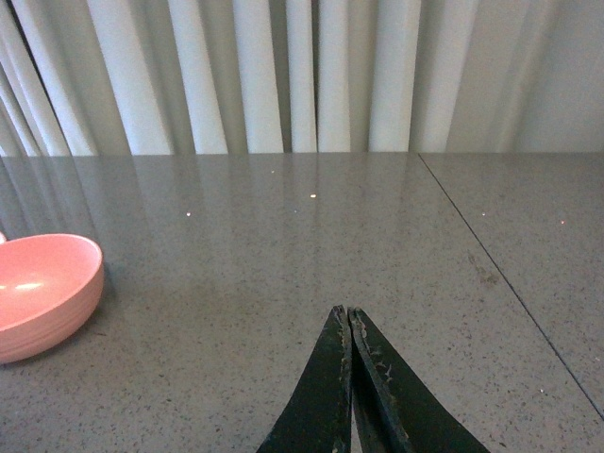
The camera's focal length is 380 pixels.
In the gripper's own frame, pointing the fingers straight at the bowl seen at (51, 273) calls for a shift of 25.8 centimetres to the left and 15.2 centimetres down.
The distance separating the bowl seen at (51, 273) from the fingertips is 37.2 centimetres.
